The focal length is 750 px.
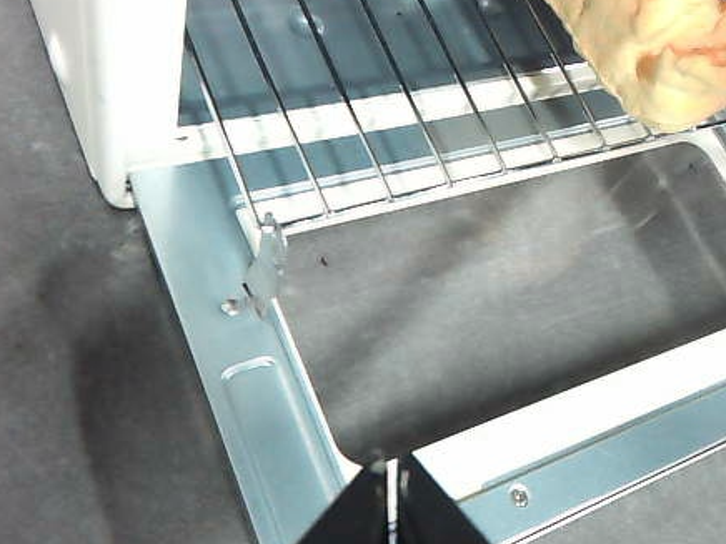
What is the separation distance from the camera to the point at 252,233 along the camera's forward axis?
0.884 feet

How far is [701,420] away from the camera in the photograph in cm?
27.9

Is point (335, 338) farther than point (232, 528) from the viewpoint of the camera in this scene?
Yes

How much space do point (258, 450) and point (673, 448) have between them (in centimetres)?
15.0

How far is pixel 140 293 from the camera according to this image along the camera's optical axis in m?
0.293

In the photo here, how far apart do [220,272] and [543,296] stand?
15.5 centimetres

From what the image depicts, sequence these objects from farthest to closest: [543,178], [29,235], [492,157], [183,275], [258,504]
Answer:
[543,178]
[492,157]
[29,235]
[183,275]
[258,504]

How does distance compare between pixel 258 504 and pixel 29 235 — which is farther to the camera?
pixel 29 235

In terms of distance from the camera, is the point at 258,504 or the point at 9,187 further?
the point at 9,187

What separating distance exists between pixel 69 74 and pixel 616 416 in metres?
0.225

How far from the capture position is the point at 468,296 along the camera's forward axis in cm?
33.2

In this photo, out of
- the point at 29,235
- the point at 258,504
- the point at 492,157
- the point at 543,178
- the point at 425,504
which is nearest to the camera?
the point at 425,504

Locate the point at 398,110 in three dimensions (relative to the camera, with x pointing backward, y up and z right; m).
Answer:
(-0.326, 0.069, 0.015)

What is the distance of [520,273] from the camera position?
0.346 meters

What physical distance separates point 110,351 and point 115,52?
0.116 m

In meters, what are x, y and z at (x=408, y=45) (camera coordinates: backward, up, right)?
(-0.364, 0.108, 0.022)

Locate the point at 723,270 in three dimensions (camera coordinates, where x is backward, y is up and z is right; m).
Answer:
(-0.381, 0.001, 0.184)

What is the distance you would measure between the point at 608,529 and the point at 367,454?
0.104m

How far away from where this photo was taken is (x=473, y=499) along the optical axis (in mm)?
246

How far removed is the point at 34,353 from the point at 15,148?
0.289ft

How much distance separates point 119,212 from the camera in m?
0.306

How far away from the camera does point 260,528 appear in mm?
226

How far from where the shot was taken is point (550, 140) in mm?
322
